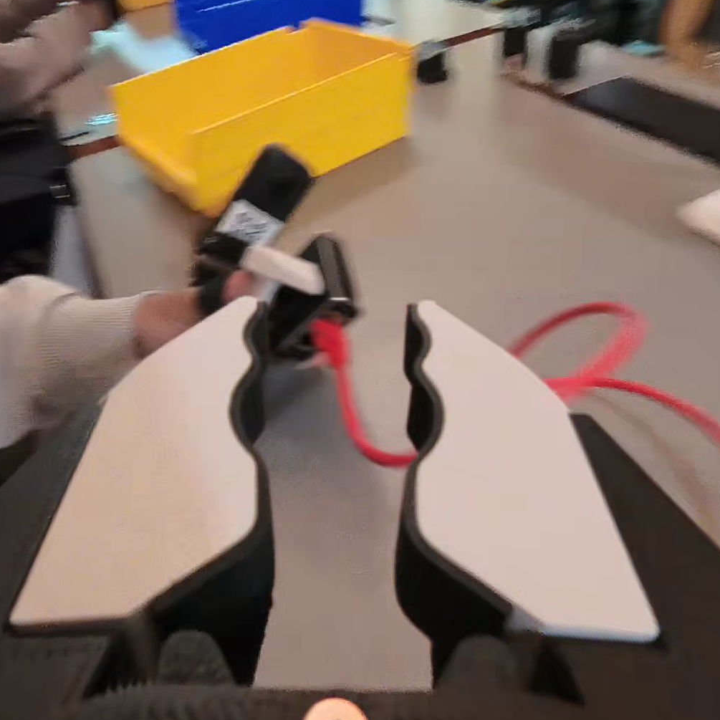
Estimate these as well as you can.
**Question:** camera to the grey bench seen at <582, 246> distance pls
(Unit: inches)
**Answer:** 19.6

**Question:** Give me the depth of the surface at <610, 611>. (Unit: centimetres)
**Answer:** 6.8

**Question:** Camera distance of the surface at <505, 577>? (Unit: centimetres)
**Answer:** 7.1

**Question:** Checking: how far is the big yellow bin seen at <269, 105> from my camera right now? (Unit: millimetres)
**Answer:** 548

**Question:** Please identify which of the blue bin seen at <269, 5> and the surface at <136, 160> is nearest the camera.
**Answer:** surface at <136, 160>

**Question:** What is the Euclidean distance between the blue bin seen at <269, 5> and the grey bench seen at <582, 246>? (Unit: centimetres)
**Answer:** 63.7

